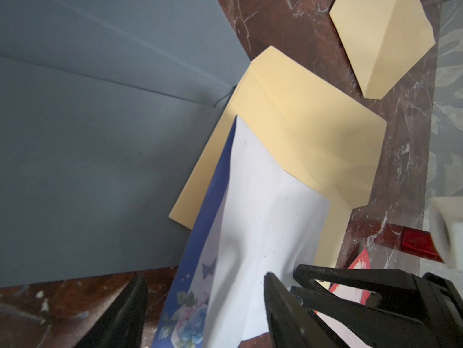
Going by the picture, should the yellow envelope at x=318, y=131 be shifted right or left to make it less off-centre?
left
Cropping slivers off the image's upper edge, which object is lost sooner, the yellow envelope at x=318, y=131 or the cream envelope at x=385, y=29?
the cream envelope
